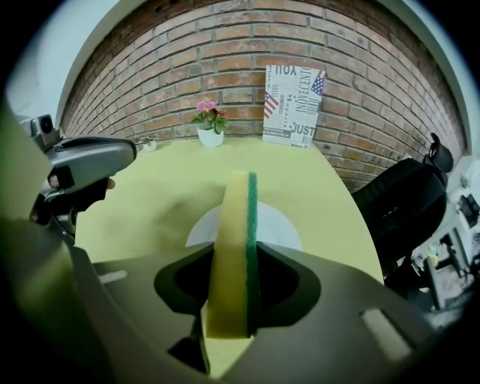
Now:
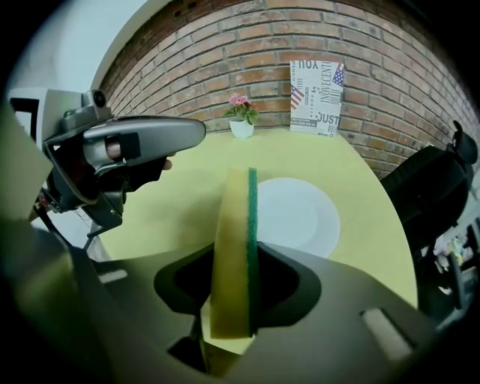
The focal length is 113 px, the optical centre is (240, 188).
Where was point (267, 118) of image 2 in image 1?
[239, 126]
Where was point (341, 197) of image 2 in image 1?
[309, 223]
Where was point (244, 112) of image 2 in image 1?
[212, 119]
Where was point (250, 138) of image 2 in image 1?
[220, 147]
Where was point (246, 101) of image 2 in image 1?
[214, 108]
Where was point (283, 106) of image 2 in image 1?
[256, 114]
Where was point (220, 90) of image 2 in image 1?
[191, 94]
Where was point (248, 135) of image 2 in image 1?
[218, 144]
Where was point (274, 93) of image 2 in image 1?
[247, 99]
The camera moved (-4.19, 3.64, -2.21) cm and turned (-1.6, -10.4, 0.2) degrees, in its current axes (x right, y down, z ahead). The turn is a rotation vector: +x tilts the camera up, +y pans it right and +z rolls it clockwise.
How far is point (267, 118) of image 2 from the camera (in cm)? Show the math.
Match in image 1: (239, 126)
Lens distortion: too large to triangulate
Depth ≈ 42.4 cm
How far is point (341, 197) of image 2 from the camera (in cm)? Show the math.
Match in image 1: (309, 223)
Lens distortion: too large to triangulate
Depth ≈ 16.5 cm
